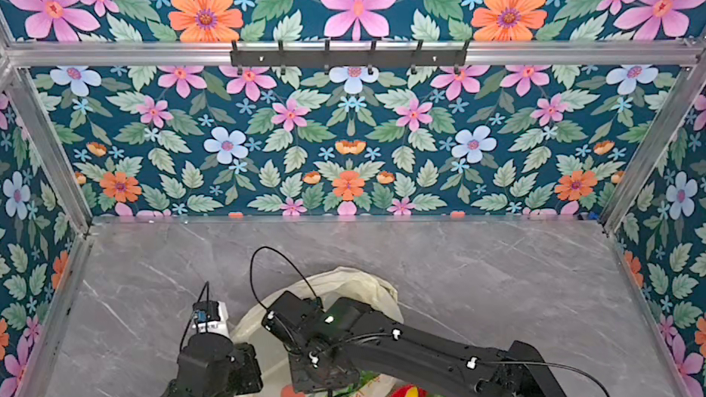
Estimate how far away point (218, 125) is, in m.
1.08
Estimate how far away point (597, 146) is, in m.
1.12
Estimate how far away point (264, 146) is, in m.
1.12
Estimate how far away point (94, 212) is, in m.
1.26
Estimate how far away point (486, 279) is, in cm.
113.4
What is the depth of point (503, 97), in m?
1.04
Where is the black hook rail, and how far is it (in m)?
(327, 58), 0.932 m
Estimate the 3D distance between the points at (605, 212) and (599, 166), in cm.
13.2
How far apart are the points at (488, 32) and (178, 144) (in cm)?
61.5
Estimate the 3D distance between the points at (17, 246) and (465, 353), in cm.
85.6
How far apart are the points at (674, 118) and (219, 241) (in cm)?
92.1
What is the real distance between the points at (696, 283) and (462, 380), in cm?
70.3
